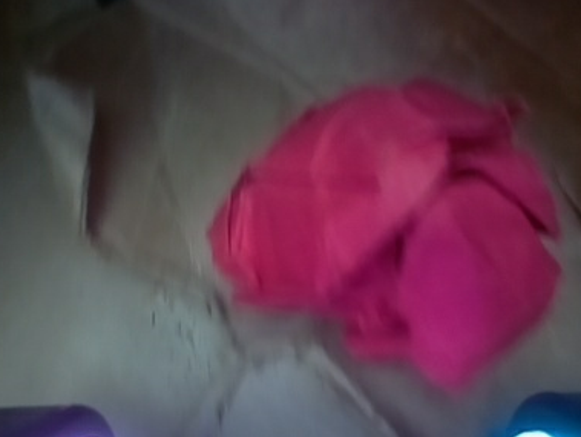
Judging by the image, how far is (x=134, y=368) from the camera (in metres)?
0.10

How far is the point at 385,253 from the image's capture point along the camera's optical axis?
2.68 inches

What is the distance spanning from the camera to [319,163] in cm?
7.2

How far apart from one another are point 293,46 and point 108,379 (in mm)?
80

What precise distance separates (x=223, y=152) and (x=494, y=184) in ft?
0.20

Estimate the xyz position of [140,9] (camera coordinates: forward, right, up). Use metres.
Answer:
(0.112, -0.033, 0.045)

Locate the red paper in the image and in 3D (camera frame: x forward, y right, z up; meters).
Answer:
(390,238), at (0.066, 0.013, -0.003)

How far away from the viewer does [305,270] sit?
7.4 cm

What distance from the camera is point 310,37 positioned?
0.357 feet

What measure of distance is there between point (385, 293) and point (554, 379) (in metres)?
0.06

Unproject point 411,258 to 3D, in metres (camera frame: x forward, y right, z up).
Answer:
(0.068, 0.016, -0.005)

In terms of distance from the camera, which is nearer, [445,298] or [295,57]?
[445,298]

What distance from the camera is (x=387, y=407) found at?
10.0cm

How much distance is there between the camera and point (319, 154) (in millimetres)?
73

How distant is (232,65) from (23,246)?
0.194 feet

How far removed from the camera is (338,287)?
0.236 feet

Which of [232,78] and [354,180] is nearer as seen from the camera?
[354,180]
